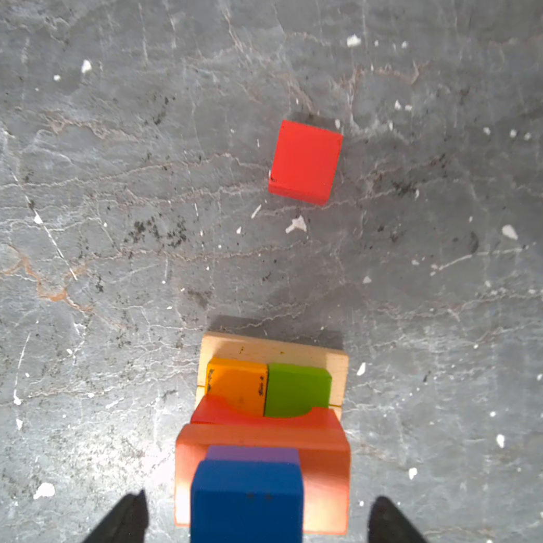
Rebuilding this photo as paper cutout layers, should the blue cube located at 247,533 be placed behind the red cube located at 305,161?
no
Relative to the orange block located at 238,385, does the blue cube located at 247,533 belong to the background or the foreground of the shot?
the foreground
